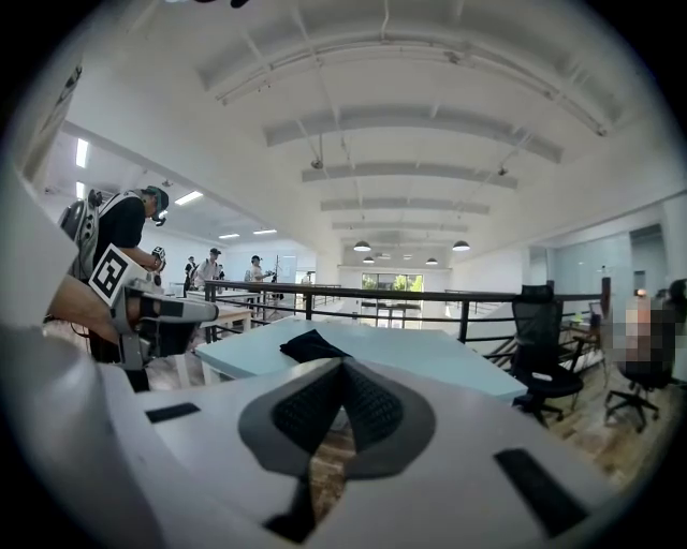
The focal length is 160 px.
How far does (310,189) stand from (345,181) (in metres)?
1.037

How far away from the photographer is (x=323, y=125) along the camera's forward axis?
206.5cm

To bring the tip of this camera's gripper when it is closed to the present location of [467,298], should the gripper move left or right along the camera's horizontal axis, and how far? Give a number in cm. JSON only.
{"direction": "right", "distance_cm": 106.2}

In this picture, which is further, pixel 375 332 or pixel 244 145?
pixel 244 145

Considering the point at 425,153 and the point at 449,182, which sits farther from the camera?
the point at 449,182

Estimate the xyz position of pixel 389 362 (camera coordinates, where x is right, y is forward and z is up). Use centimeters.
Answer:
(18.5, 63.1, -37.1)

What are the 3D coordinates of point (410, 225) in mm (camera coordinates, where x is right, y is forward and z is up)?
(2467, 5765, 1930)

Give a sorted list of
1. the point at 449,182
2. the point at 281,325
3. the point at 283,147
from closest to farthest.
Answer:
the point at 281,325, the point at 283,147, the point at 449,182

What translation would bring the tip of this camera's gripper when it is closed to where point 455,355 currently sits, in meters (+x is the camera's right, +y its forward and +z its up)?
(0.540, 0.544, -0.331)

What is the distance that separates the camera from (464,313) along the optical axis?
1208 millimetres

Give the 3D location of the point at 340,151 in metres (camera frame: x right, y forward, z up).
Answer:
(-0.100, 2.841, 2.565)

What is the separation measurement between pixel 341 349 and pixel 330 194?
482.1 cm

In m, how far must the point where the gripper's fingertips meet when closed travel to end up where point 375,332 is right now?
1.043

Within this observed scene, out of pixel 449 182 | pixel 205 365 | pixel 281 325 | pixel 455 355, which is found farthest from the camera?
pixel 449 182

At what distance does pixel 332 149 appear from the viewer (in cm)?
278.2

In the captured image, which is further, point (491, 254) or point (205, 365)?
point (491, 254)

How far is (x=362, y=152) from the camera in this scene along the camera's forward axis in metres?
2.909

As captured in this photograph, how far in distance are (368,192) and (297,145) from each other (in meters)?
2.440

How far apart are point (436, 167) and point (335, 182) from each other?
2.567 m

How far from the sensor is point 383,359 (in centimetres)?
66.2

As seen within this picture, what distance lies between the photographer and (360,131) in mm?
2143

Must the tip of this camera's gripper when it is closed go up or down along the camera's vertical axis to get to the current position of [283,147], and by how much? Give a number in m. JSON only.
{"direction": "up", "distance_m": 2.632}

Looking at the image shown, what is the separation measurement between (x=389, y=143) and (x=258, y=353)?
146.69 inches

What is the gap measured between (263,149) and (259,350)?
136.71 inches

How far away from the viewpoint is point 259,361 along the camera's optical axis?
0.535 m

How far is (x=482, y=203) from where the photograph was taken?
3905mm

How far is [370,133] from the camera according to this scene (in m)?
2.171
